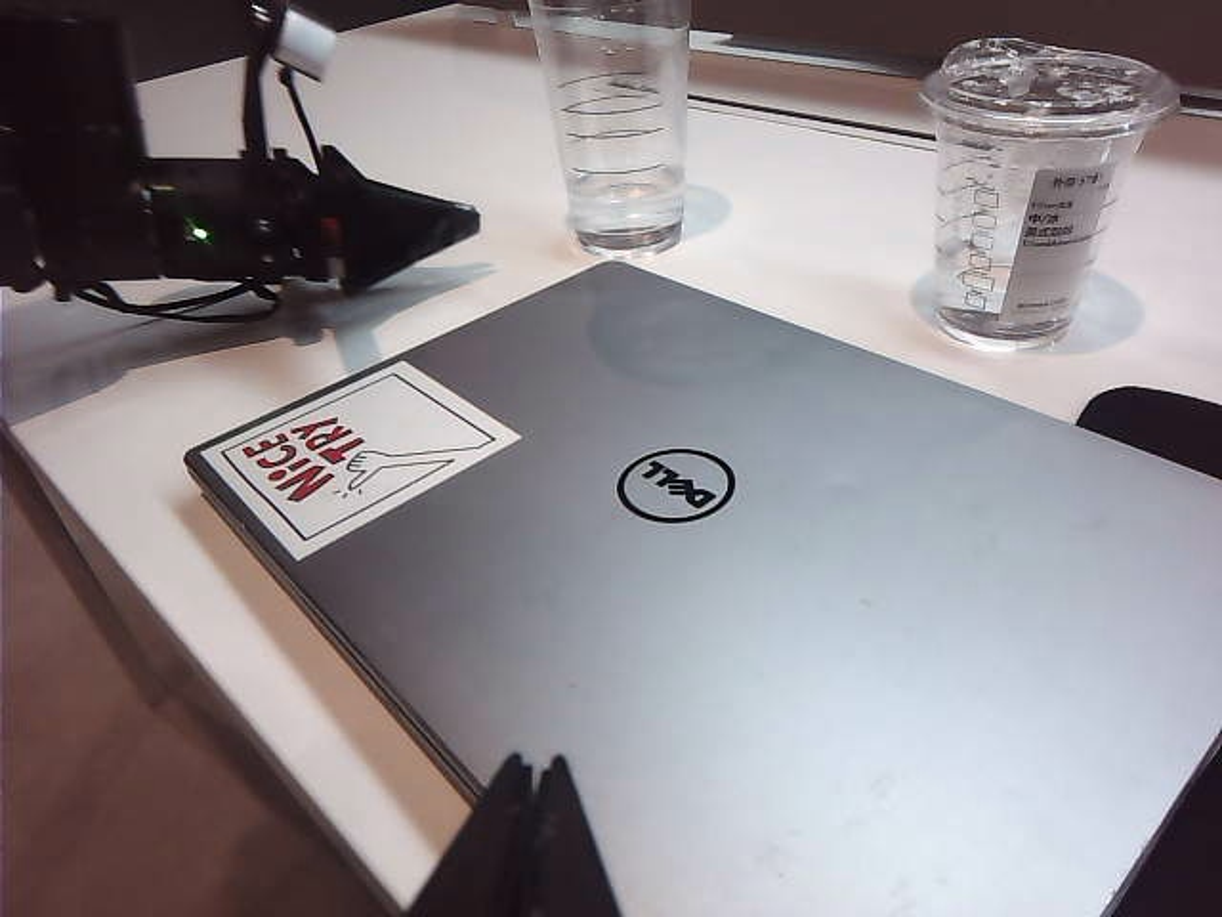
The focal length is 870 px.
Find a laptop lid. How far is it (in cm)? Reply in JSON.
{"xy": [764, 575], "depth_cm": 25.6}
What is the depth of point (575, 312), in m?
0.400
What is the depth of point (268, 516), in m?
0.300
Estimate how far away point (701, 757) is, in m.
0.210
